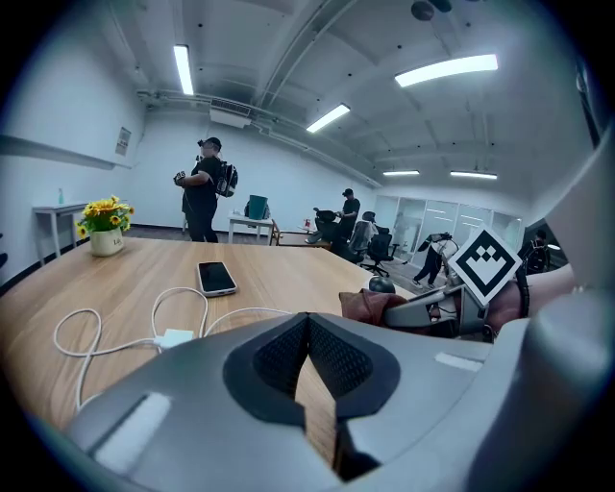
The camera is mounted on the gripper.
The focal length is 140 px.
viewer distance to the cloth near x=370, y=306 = 0.7 feet
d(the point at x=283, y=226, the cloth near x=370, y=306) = 14.0 feet
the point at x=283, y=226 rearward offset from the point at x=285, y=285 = 13.0 feet
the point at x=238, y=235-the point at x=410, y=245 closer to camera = the point at x=238, y=235
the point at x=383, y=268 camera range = 11.4 feet
